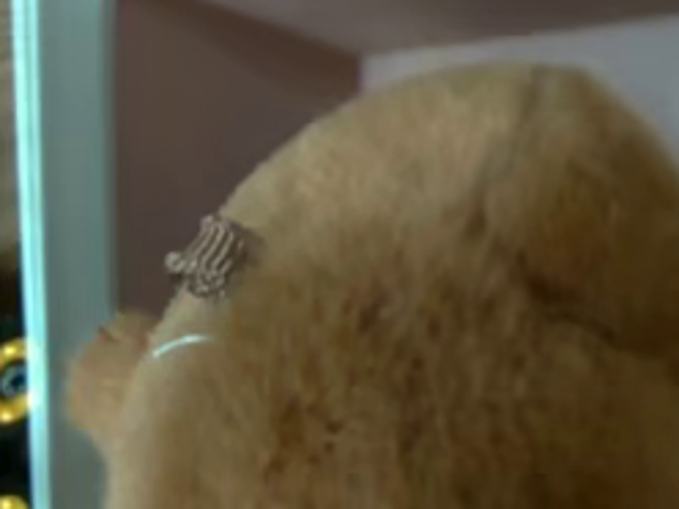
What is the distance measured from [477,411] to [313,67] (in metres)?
0.11

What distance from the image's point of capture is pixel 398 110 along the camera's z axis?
3.31 inches

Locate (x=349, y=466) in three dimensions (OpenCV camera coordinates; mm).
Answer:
(1, 16, 67)

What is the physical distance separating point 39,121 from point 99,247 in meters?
0.02

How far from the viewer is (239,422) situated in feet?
0.23

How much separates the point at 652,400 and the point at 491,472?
0.02 metres

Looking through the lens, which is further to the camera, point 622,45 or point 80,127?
point 622,45

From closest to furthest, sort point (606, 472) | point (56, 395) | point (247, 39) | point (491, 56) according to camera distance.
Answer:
point (606, 472)
point (56, 395)
point (247, 39)
point (491, 56)

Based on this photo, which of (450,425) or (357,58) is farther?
(357,58)

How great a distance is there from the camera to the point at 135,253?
0.13 meters

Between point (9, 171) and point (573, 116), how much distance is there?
0.687 ft

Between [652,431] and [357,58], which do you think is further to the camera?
[357,58]

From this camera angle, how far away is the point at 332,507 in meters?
0.07

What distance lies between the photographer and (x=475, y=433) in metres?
0.07

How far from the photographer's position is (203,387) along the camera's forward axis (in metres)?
0.07

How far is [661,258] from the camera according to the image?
74mm

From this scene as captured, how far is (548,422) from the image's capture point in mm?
66

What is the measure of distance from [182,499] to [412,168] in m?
0.03

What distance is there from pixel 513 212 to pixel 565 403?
0.056ft

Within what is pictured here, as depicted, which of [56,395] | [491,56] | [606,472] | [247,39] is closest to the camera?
[606,472]

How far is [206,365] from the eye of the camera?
0.07 meters

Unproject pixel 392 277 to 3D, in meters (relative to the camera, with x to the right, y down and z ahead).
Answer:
(0.005, 0.002, 0.074)

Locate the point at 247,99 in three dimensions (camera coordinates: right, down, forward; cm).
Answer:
(-1.5, -2.5, 14.9)
